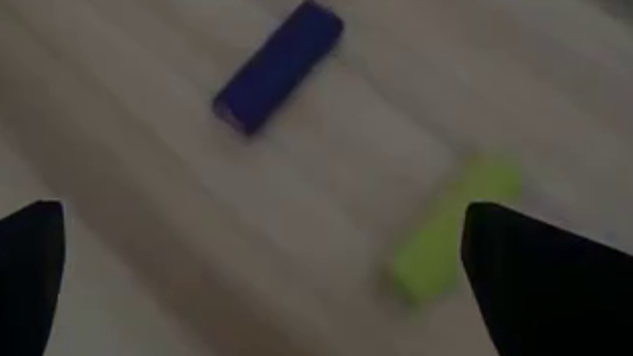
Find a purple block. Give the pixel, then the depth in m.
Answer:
[280,65], 0.312 m

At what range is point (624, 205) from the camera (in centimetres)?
32.3

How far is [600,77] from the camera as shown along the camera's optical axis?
13.52 inches

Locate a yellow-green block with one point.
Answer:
(456, 231)

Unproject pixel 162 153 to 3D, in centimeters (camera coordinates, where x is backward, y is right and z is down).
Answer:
(-30.8, -7.5, -1.2)

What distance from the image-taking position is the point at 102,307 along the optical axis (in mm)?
283

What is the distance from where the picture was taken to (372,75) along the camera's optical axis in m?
0.332

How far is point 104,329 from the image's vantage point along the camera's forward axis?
0.280 m

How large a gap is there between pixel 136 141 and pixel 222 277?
78 mm

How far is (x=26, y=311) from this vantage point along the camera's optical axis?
0.285 ft

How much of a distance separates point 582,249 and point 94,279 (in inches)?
9.38

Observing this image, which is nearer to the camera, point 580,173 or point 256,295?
point 256,295

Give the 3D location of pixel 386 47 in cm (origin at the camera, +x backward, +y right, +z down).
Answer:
(-33.8, 3.5, -6.7)

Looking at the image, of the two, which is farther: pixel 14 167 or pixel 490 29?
pixel 490 29

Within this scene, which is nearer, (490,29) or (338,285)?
(338,285)

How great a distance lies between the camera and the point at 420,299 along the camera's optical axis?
29.5cm

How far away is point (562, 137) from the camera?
33.1 cm

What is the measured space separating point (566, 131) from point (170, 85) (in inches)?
7.58

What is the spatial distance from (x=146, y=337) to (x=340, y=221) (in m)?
0.101
